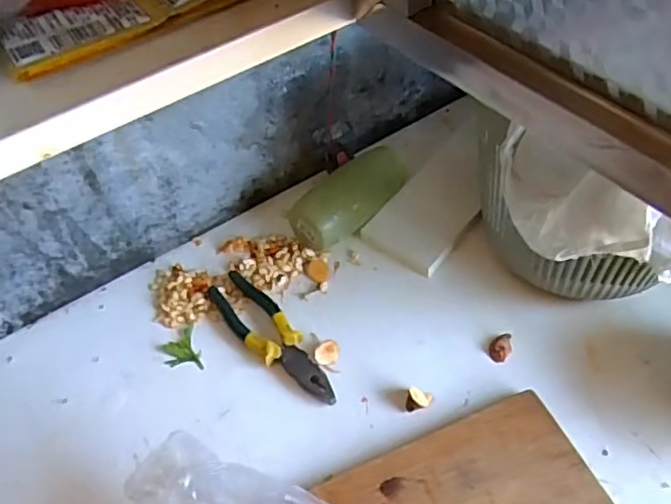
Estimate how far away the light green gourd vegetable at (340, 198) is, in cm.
77.2
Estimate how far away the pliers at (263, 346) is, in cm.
68.5
